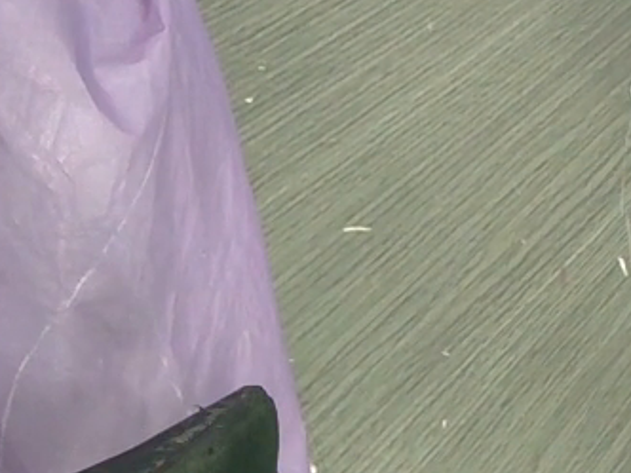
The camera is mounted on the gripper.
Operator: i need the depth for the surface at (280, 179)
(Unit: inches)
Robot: approx. 10.2 inches
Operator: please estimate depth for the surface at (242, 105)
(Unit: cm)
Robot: approx. 25.8 centimeters
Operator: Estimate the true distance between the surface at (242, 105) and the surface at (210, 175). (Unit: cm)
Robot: approx. 7.2 centimeters
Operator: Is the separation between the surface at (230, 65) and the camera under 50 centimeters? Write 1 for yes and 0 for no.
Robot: 1
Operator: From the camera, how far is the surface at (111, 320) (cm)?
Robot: approx. 17.0 centimeters
